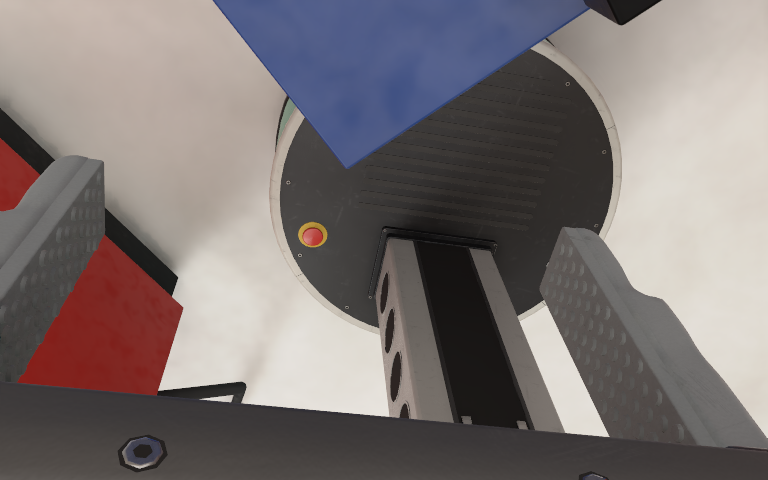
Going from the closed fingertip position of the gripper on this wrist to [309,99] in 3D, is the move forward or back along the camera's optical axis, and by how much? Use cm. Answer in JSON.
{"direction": "forward", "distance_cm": 15.6}

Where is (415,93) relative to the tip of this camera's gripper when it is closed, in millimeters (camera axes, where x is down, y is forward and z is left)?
(-69, 159, -27)

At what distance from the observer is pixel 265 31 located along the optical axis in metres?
0.30

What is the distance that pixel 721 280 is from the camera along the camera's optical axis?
1538 millimetres

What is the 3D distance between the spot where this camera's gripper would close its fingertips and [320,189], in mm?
885

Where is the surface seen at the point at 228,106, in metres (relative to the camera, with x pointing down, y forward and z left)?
(-0.250, 1.238, 0.291)

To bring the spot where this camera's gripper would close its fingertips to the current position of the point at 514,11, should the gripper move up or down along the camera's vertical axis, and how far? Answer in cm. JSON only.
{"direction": "up", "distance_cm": 10.3}

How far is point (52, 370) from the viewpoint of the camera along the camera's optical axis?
914 mm

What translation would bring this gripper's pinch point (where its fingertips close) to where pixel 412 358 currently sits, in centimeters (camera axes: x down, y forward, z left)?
(14.9, 65.4, -4.6)

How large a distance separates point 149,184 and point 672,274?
3.809ft

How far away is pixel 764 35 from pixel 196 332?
131.3 cm

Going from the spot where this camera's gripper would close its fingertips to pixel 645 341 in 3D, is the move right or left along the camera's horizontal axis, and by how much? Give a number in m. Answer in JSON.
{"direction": "right", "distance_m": 0.062}

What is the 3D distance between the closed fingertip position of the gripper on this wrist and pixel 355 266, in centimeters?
95.6

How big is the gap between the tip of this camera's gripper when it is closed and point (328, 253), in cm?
94.1

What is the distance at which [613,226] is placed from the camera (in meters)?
1.44

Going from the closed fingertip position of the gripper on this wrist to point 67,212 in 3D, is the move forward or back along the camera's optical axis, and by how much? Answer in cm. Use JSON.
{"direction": "back", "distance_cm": 3.5}

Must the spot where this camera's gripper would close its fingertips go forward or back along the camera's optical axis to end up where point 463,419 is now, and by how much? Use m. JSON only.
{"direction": "forward", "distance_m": 0.574}

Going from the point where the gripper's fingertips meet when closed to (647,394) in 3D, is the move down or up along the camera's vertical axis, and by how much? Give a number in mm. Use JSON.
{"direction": "down", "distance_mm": 31}

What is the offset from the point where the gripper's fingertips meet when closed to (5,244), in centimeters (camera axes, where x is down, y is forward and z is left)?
(0.3, -5.0, 5.4)

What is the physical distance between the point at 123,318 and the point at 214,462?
1123 millimetres
